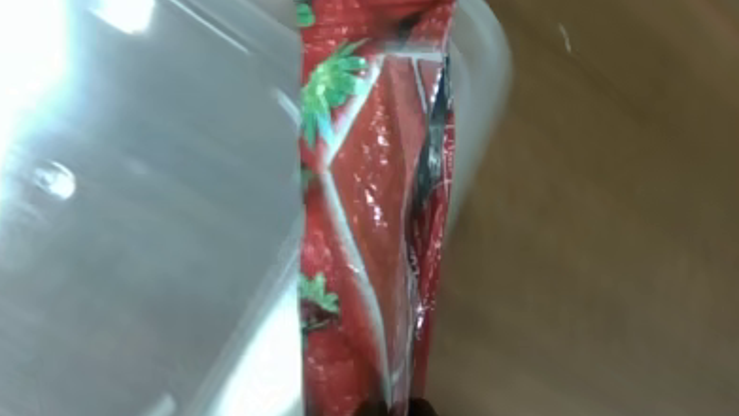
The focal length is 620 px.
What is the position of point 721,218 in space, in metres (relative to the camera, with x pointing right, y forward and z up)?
(0.185, 0.312, -0.005)

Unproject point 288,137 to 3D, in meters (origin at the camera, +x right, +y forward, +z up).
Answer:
(-0.032, 0.243, 0.028)

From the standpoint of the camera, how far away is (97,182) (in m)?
0.218

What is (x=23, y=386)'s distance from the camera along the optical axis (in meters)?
0.203

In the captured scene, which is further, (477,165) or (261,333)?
(477,165)

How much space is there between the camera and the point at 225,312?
229mm

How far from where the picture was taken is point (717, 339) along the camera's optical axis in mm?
303

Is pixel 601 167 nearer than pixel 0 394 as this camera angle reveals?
No

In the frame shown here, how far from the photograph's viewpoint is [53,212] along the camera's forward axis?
211mm

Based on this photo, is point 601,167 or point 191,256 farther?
point 601,167

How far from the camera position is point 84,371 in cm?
21.0

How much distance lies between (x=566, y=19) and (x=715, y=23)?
0.321 ft

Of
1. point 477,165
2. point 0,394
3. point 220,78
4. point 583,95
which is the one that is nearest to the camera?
point 0,394

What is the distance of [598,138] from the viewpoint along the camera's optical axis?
0.295m

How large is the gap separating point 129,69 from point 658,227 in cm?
25.0

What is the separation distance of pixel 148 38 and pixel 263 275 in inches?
3.79

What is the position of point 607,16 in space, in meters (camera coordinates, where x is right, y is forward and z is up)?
(0.121, 0.305, 0.097)

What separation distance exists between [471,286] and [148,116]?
14.7 cm

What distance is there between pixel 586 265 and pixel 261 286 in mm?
152

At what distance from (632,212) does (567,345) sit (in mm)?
74

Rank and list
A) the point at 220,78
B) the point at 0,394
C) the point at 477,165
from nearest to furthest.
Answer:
1. the point at 0,394
2. the point at 220,78
3. the point at 477,165

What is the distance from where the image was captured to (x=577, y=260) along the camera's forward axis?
28.3 cm

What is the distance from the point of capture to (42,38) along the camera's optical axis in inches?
8.44
